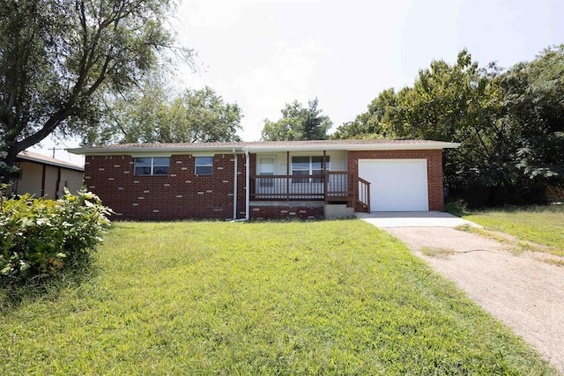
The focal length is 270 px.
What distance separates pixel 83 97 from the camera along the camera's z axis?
37.6 feet

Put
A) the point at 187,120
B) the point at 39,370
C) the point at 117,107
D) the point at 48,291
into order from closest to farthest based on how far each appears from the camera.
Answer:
1. the point at 39,370
2. the point at 48,291
3. the point at 117,107
4. the point at 187,120

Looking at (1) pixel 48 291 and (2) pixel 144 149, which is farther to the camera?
(2) pixel 144 149

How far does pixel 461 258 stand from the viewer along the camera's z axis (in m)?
4.50

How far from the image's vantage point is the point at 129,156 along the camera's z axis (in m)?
11.5

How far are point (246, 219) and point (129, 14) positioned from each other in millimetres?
9696

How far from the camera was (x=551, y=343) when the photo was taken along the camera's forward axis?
2.27m

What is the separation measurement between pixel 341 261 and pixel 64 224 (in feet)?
12.5

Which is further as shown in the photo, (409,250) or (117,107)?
(117,107)

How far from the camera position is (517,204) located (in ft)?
42.2

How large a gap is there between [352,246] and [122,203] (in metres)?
10.1

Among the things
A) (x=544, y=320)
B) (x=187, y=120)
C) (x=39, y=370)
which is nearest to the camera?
(x=39, y=370)

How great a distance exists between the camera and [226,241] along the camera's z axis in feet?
18.6

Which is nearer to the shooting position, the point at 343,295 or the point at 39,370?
the point at 39,370

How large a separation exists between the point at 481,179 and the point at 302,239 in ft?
35.6

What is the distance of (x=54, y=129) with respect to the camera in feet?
37.1

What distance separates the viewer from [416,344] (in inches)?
87.9

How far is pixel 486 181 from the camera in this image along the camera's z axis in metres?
12.1

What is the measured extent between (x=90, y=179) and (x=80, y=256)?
918 centimetres

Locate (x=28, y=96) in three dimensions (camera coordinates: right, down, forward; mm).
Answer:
(-9900, -3581, 10703)

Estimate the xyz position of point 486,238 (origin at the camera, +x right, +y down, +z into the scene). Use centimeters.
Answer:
(449, 111, 603)

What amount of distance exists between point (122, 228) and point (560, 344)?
8616mm

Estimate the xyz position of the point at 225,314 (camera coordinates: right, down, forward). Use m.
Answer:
(-0.56, 1.25, 2.70)
